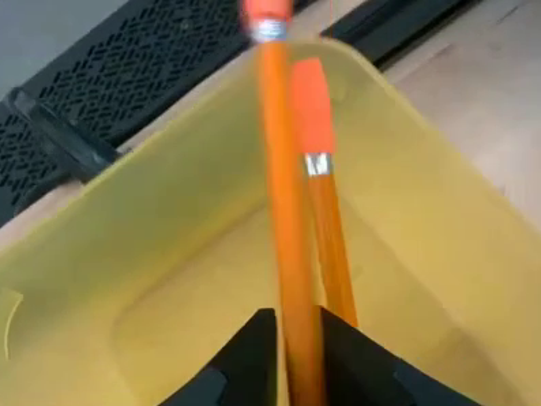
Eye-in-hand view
The translucent yellow bin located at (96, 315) — left of the gripper or not? (yes/no)
yes

How far is the long orange pencil located at (311, 96) in front of your fingers, counting only the direction they point?
~0.013 m

Give the two-axis move, ignoring depth, that centers the gripper on the long orange pencil located at (311, 96).
0.005 m right; 0.054 m up

How far should the end effector advance along its axis to be level with the translucent yellow bin?
~0.045 m

